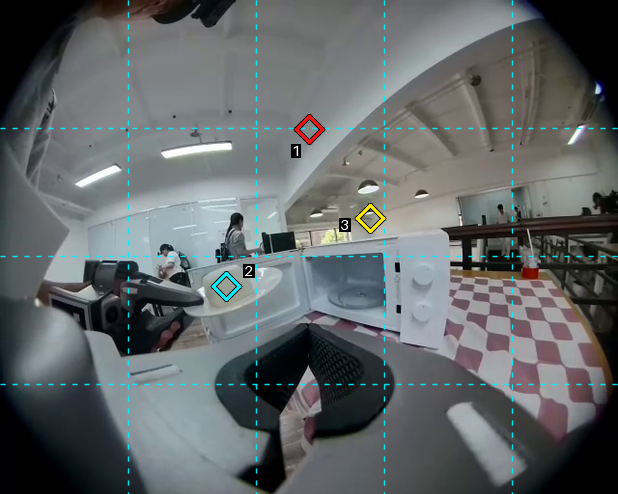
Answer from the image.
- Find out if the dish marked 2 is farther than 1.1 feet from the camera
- No.
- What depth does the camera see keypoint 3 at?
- 18.7 feet.
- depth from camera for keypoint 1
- 6.6 feet.
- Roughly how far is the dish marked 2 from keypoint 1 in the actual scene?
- 9.1 feet.
